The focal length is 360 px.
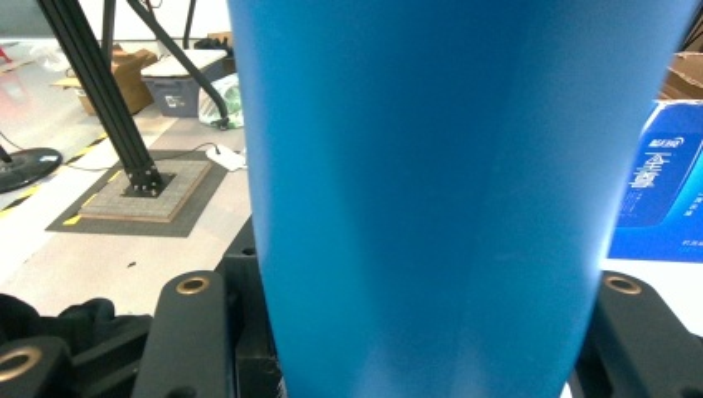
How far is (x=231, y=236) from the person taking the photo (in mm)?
1392

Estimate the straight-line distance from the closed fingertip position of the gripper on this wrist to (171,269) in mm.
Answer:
1353

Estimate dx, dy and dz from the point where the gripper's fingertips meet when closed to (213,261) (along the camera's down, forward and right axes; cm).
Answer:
(22.0, 118.5, -50.6)

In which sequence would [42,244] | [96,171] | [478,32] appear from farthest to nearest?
[96,171] → [42,244] → [478,32]

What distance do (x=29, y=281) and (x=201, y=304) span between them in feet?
5.42

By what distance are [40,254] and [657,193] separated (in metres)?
1.82

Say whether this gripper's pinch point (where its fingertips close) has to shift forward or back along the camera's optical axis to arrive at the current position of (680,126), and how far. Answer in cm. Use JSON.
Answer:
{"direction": "forward", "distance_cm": 14.8}

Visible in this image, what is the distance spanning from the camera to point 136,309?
1149 millimetres

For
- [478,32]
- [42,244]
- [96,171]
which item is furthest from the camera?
[96,171]

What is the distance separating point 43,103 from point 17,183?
1.20 m

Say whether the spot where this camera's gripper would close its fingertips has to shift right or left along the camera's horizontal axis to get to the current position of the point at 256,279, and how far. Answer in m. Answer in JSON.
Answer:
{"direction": "left", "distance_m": 0.030}

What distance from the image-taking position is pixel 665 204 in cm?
30.5

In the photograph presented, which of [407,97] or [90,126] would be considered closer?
[407,97]

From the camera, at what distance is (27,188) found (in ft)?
5.76

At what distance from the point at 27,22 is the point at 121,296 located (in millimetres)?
4055

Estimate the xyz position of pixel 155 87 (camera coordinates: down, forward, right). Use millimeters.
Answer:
(-689, 2217, -1212)

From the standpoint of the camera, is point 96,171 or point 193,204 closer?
point 193,204

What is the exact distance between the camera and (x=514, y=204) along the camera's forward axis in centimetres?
4.5

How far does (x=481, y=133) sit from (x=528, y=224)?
0.57 inches

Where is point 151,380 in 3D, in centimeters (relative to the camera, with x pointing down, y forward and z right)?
(2.7, 5.2, -2.9)

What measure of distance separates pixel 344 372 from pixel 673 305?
14.93 inches

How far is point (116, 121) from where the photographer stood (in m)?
1.45

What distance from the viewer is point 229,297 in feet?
0.26

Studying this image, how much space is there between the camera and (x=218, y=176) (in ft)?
5.68

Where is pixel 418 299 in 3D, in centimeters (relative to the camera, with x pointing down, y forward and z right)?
(1.5, 5.2, 1.0)

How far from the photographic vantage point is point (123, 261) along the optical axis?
1.32 metres

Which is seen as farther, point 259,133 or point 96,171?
point 96,171
